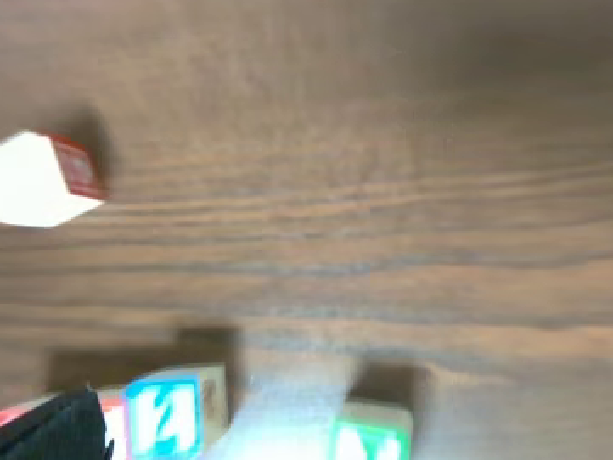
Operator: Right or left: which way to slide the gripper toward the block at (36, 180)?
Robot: left
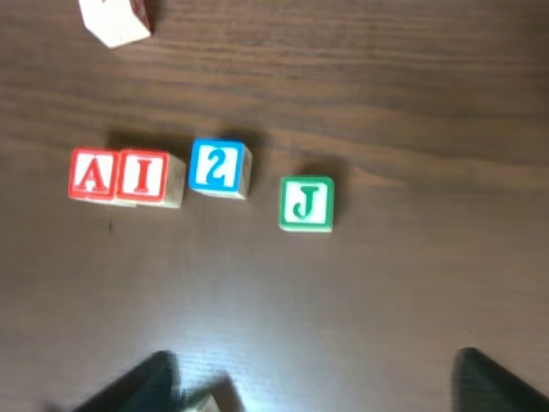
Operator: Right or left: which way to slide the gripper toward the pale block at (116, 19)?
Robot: left
